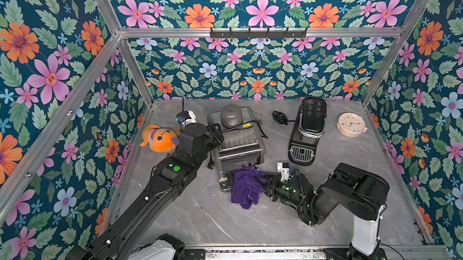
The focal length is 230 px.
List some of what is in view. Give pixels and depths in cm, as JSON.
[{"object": "silver espresso coffee machine", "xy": [243, 146], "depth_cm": 70.1}, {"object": "pink round alarm clock", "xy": [352, 124], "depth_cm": 108.5}, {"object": "black hook rail", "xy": [230, 34], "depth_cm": 93.9}, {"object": "black capsule coffee machine", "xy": [309, 130], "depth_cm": 82.2}, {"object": "orange plush toy", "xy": [159, 140], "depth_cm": 95.4}, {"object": "coiled black power cord", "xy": [279, 117], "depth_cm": 108.8}]
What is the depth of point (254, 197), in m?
0.85
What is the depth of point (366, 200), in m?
0.49
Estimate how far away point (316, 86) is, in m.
1.20
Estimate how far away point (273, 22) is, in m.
0.93
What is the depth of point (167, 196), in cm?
49.5
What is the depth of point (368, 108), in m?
1.25
